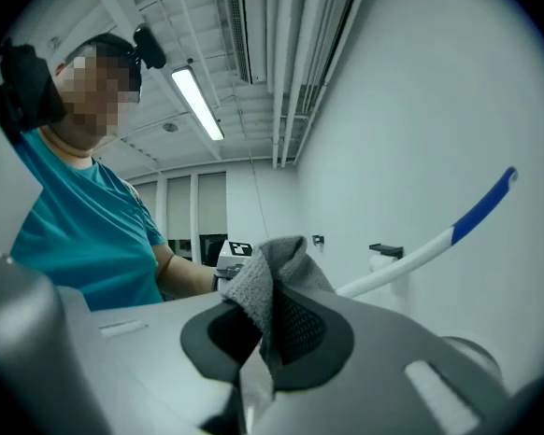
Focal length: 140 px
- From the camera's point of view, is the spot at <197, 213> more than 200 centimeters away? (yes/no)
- Yes
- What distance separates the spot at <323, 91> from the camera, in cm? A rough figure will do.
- 100 centimeters
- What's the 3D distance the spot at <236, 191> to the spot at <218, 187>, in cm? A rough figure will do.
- 51 centimeters
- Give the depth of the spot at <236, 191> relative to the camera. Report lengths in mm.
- 2806 millimeters
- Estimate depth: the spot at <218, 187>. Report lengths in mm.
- 2958 millimeters
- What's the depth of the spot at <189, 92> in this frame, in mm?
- 967 millimeters
